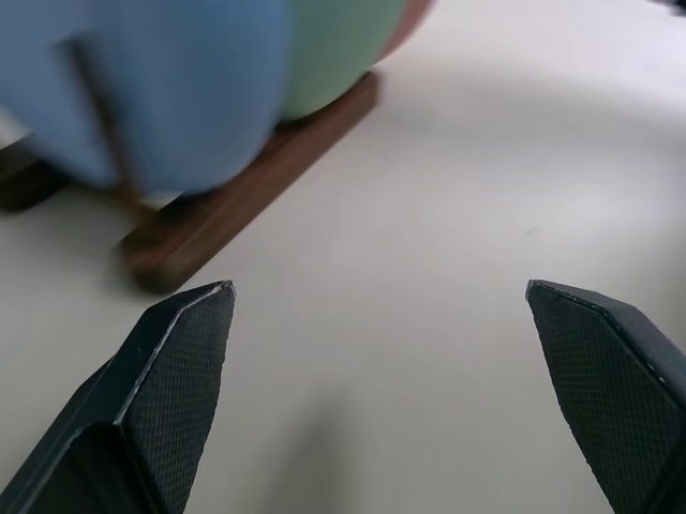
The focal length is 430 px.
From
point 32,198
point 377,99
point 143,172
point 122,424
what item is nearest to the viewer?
point 122,424

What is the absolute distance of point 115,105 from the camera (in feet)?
0.388

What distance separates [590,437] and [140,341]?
81 millimetres

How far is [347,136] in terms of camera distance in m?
0.261

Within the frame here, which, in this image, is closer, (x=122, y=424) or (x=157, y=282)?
(x=122, y=424)

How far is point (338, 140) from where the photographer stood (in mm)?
253

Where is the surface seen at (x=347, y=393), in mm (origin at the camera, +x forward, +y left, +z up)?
(146, -2, -47)

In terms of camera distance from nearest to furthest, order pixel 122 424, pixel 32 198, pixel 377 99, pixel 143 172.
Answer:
pixel 122 424, pixel 143 172, pixel 32 198, pixel 377 99

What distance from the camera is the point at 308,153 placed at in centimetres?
22.3

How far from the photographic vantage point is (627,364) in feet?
0.216

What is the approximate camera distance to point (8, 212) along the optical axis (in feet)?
0.641

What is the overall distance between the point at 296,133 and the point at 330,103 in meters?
0.036

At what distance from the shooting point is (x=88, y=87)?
0.112m

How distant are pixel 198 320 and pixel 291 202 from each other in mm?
145

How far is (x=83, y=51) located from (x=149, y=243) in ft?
0.250

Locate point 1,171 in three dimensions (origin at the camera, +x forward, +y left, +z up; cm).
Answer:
(18.3, 15.0, 3.8)

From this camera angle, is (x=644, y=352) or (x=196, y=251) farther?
(x=196, y=251)

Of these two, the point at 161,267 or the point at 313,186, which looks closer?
the point at 161,267

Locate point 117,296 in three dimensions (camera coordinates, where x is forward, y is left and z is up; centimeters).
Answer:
(17.4, 9.4, -1.6)

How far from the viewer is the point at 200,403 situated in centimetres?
7.8

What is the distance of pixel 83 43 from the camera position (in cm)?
10.5

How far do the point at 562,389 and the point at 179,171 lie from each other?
12.9 centimetres

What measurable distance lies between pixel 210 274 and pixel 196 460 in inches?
4.65
